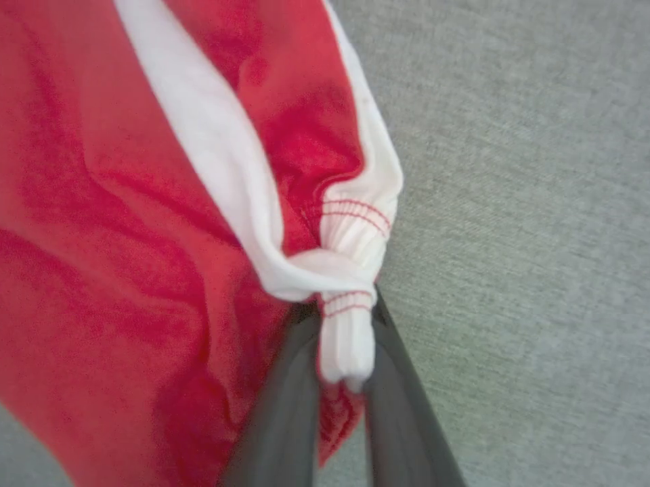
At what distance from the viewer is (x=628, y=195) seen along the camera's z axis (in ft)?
0.309

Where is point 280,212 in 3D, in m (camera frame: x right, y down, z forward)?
(-0.012, -0.009, 0.093)

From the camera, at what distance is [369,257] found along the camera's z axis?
8.7 centimetres

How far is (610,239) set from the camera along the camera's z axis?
95 mm

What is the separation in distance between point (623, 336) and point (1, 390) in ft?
0.662

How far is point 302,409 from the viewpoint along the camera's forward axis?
61mm

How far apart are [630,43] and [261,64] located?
0.106 m

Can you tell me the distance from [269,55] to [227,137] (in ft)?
0.082

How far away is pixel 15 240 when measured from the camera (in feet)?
0.338

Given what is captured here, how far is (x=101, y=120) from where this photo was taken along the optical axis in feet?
0.316

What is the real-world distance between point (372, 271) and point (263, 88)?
0.058m

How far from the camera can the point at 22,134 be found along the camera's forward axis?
9.9 centimetres

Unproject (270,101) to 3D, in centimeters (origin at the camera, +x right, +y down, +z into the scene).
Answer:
(-1.5, -3.9, 9.1)

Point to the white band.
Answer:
[349, 338]

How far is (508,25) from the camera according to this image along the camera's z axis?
0.092 m
